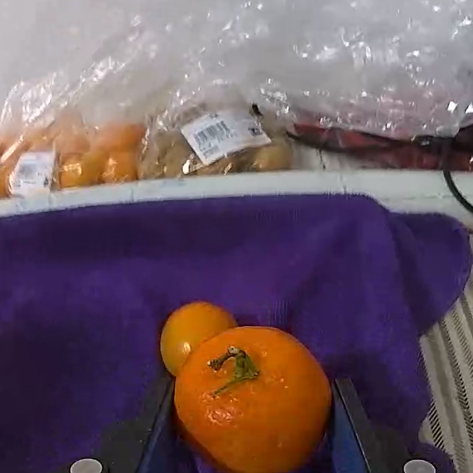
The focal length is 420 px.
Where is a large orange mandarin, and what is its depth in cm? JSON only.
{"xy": [253, 402], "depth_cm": 9.7}
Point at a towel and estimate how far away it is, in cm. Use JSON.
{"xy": [53, 282], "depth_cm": 23.3}
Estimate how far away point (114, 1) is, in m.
0.292
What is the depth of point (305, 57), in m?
0.276
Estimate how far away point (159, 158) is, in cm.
27.6
